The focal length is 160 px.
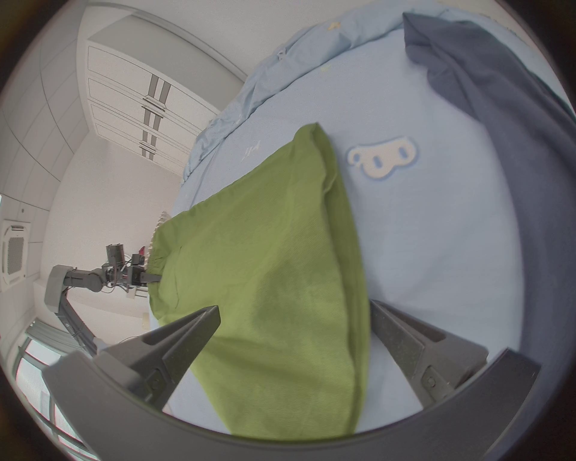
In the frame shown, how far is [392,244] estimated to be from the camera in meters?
0.077

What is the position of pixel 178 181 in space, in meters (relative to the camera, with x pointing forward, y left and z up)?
(2.128, 1.755, 0.797)

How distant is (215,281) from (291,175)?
0.142 meters

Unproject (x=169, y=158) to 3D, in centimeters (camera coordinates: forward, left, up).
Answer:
(162.1, 154.6, 95.1)

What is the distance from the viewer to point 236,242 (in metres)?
0.153

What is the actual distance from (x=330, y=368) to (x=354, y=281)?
5.1 cm

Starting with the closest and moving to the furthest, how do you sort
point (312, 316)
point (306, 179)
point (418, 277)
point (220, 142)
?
1. point (418, 277)
2. point (312, 316)
3. point (306, 179)
4. point (220, 142)

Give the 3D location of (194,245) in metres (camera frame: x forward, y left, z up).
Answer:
(0.208, 0.137, -0.022)

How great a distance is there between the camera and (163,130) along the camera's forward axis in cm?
113.6

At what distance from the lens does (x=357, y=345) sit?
0.215 feet

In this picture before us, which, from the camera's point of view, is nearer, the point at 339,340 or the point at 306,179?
the point at 339,340

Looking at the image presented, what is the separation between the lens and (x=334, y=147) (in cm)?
13.0

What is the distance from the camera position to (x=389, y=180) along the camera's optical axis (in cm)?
8.8

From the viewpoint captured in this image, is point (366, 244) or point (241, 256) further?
point (241, 256)

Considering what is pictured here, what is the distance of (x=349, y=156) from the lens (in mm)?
116

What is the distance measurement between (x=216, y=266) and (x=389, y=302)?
17.0cm

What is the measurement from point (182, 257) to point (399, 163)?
31.0 centimetres

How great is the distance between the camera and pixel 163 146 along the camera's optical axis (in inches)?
54.27

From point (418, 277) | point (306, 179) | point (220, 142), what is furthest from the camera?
point (220, 142)

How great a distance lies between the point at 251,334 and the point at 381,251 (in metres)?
0.103

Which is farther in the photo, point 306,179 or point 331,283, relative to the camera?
point 306,179

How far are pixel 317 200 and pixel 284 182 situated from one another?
1.99 inches

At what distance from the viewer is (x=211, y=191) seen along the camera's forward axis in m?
0.351
